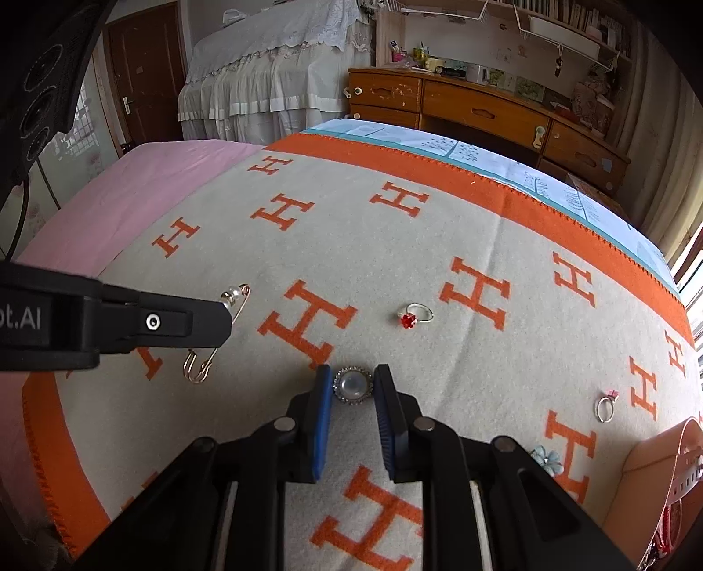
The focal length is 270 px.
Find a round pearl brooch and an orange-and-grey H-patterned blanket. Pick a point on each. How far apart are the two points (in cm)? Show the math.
Round pearl brooch: pixel (353, 385), depth ≈ 12.5 cm
Orange-and-grey H-patterned blanket: pixel (395, 263), depth ≈ 18.0 cm
Offset across the image ≈ 7.3 cm
Depth offset = 18.0 − 12.5 = 5.5 cm
Distance = √(offset across the image² + depth offset²) = √(7.3² + 5.5²) = 9.1 cm
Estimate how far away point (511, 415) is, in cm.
11.4
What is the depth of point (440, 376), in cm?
13.1
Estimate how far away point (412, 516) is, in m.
0.089
